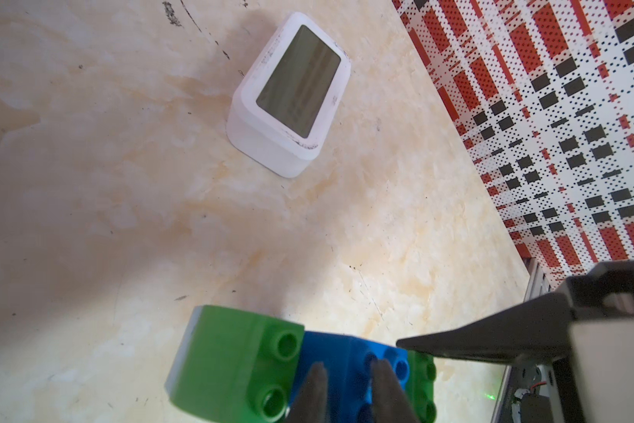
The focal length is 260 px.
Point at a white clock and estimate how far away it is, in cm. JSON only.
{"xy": [287, 95], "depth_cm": 21.5}
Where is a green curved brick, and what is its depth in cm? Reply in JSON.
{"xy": [231, 376], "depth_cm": 8.5}
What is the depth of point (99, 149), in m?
0.173
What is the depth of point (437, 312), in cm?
33.5
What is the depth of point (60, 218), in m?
0.154
